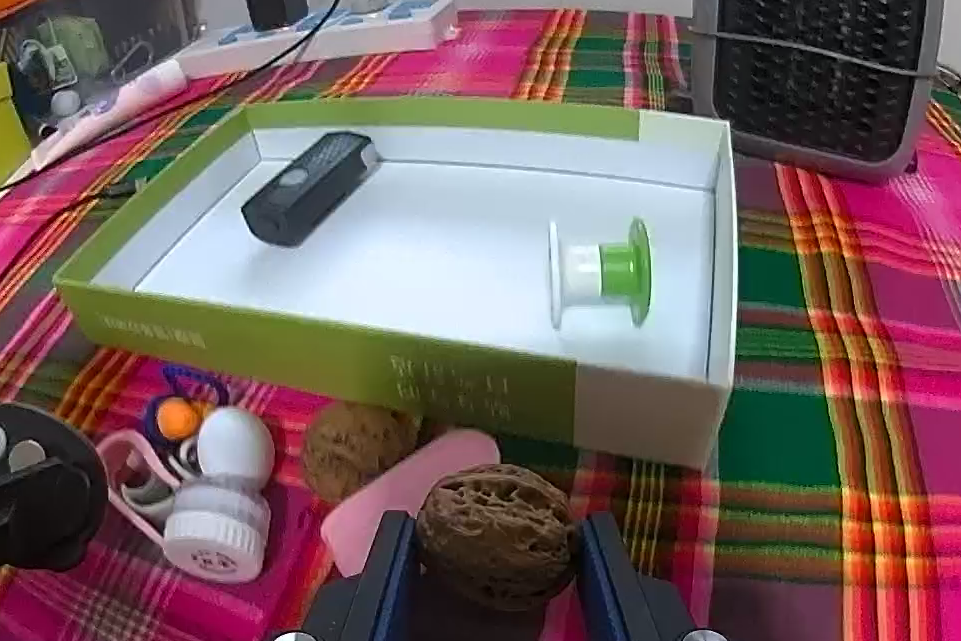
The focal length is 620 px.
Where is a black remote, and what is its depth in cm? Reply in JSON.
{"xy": [281, 216], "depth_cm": 22.8}
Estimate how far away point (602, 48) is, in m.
0.391
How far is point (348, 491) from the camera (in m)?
0.147
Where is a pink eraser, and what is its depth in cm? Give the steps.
Location: (403, 487)
Edge pixels: (332, 552), (480, 432)
Span in the image = √((480 - 332)² + (552 - 432)²) = 191 px
Physical span ≈ 4.5 cm
Distance = focal length · physical span / span in the image = 620 · 4.5 / 191 = 14.6 cm
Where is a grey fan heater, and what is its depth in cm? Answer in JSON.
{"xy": [820, 4], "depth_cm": 19.6}
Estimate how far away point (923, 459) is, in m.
0.151
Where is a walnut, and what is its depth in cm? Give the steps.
Location: (492, 527)
Edge pixels: (420, 537), (574, 537)
Span in the image = 574 - 420 = 154 px
Physical span ≈ 2.8 cm
Distance = focal length · physical span / span in the image = 620 · 2.8 / 154 = 11.3 cm
